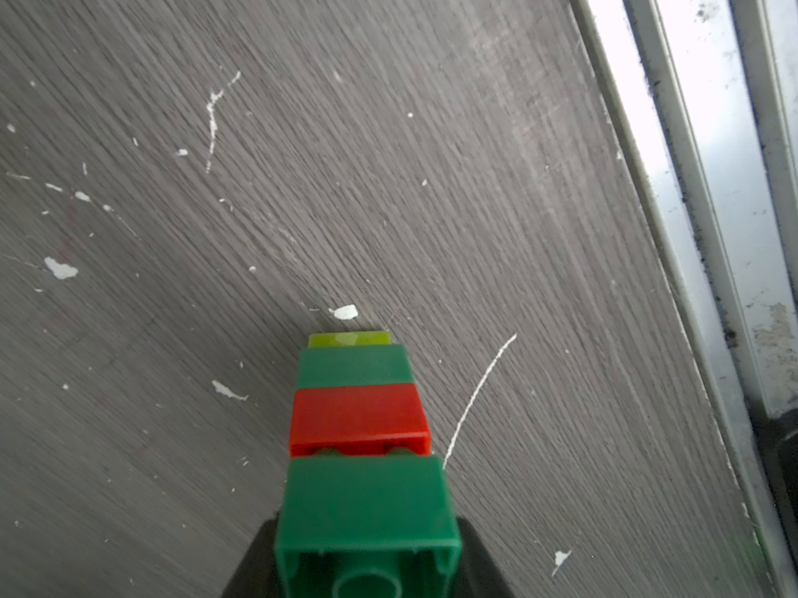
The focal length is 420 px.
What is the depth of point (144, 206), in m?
0.15
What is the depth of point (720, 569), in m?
0.25
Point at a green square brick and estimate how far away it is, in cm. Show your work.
Pixel: (366, 532)
Edge pixels: (281, 575), (453, 575)
Size in pixels = 453 - 281 = 172 px
Physical size: about 2.9 cm
Depth = focal length * physical size / size in pixels = 420 * 2.9 / 172 = 7.1 cm
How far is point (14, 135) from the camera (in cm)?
13.8
